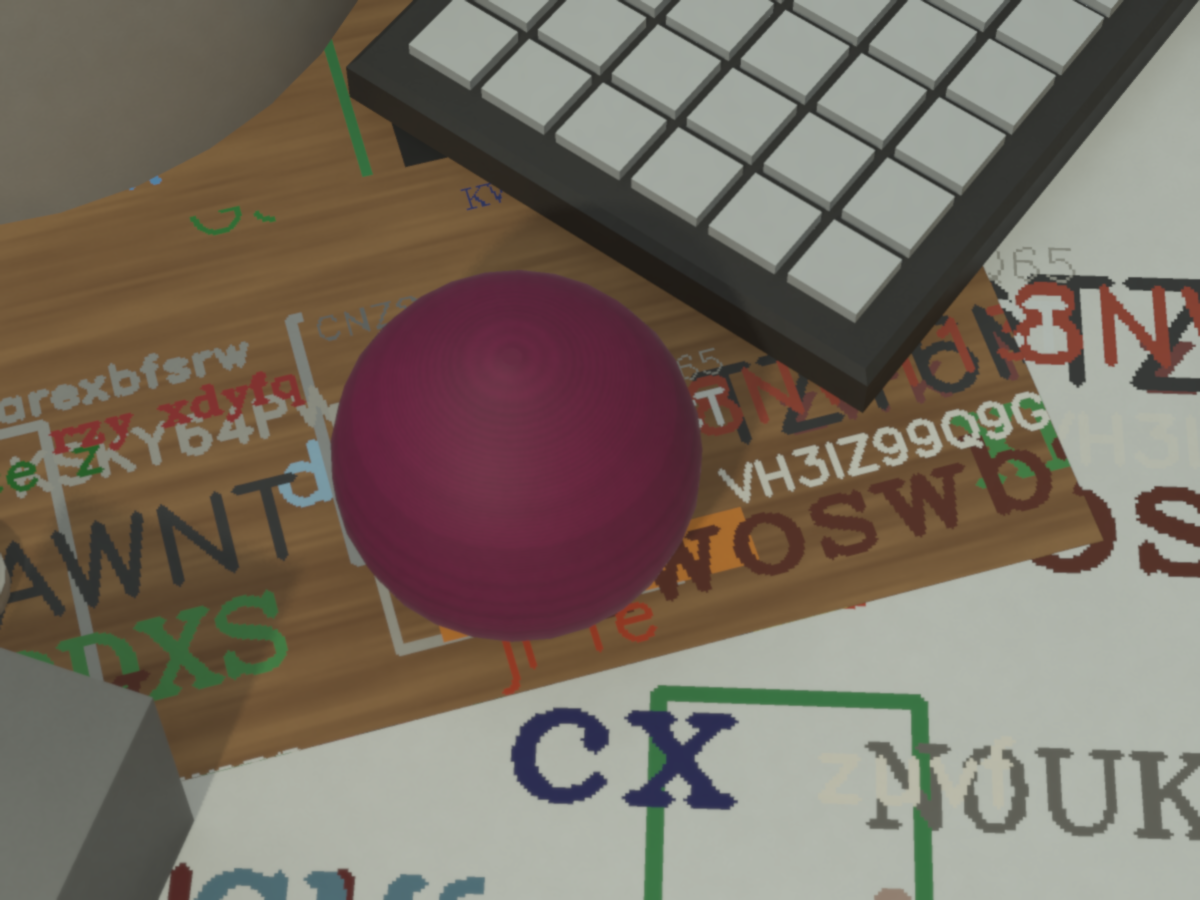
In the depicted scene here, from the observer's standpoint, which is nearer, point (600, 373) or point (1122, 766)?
point (600, 373)

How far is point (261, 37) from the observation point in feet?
1.766

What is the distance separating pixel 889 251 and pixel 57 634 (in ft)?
0.581

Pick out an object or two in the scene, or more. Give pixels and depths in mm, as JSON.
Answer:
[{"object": "ball", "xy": [516, 456], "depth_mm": 442}]

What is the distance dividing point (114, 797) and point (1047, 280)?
22.1 cm

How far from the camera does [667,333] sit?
1.735 feet

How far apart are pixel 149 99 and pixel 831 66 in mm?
138

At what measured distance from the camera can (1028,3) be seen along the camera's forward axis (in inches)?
21.66

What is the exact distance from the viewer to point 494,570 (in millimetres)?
449

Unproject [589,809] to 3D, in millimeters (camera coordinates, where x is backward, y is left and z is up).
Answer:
(-477, 2, -65)

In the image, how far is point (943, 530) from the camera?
0.506m

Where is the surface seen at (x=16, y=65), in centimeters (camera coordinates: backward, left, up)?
(-50.0, 11.0, 7.3)

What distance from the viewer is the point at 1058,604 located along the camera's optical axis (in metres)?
0.499

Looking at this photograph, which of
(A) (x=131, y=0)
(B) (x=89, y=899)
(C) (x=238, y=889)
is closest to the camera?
(B) (x=89, y=899)

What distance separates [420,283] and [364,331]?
1.6 cm

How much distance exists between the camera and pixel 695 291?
0.524 m

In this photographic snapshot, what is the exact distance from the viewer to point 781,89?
1.777 feet

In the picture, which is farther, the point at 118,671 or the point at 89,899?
the point at 118,671
